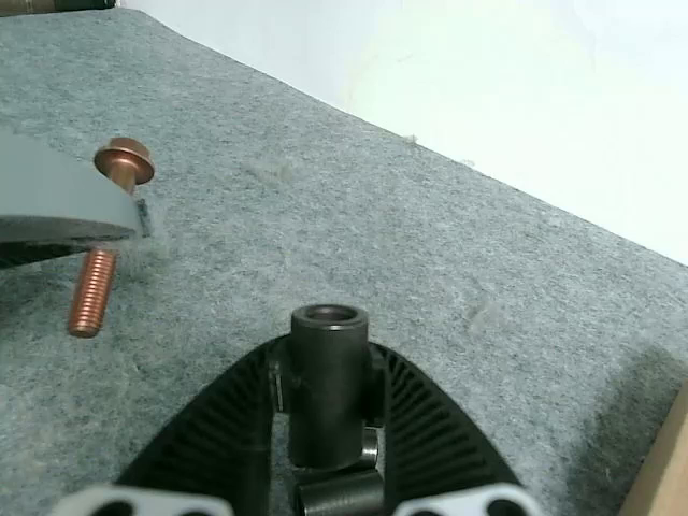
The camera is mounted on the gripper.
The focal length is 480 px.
depth of the surface at 520,38
A) 79 cm
B) 157 cm
C) 39 cm

C)

is the surface at 76,23 more distant from the lens than the surface at 575,458
A) No
B) Yes

B)

Quick one: depth of the surface at 198,67?
A) 201 cm
B) 53 cm
C) 27 cm
D) 103 cm

B)

